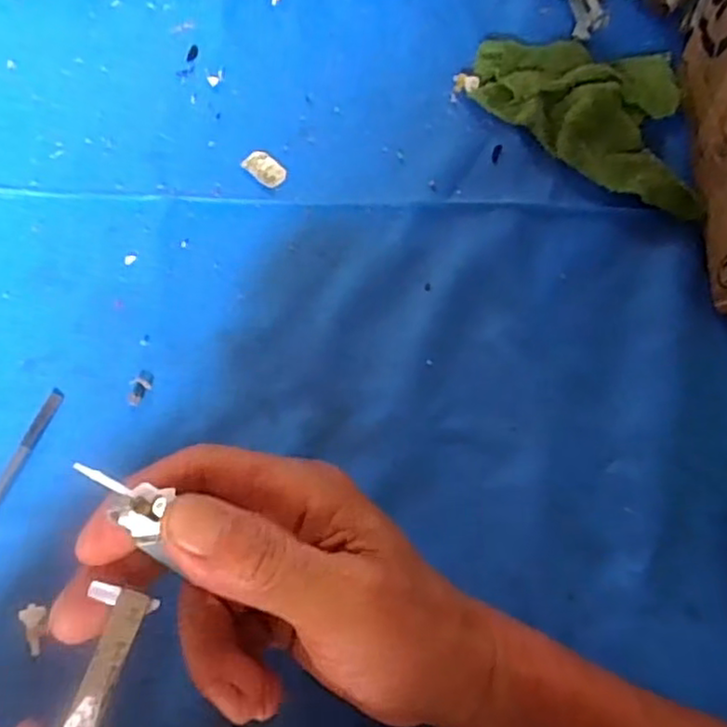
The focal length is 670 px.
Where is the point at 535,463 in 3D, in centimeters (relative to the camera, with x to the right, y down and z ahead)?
(8.3, 4.8, 32.5)

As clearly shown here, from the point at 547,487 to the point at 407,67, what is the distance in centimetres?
27.7

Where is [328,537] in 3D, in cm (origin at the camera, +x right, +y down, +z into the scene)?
(-1.2, 5.8, 22.5)

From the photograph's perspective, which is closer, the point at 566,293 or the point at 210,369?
the point at 210,369

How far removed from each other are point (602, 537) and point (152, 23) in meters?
0.396

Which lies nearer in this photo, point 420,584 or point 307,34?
point 420,584

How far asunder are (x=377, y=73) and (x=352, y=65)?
0.056 ft

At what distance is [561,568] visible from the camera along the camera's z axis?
308 mm

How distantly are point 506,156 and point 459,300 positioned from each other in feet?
0.346

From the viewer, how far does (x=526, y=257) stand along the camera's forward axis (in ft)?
1.236

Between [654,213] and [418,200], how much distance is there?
13.9cm

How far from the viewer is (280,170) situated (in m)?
0.383

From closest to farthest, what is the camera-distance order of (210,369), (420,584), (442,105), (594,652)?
(420,584), (594,652), (210,369), (442,105)

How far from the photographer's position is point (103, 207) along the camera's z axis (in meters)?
0.363

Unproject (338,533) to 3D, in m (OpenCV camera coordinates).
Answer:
(-0.008, 0.057, 0.225)

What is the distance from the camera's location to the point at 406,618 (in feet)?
0.671

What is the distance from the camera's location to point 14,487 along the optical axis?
0.974 ft

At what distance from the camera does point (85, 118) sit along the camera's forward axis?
0.388m

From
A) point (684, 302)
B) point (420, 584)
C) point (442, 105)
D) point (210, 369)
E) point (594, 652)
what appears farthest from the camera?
point (442, 105)

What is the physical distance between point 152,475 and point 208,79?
27.9cm

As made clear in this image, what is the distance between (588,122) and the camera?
1.308 feet

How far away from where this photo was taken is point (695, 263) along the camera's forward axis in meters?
0.382

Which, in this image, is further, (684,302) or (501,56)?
(501,56)
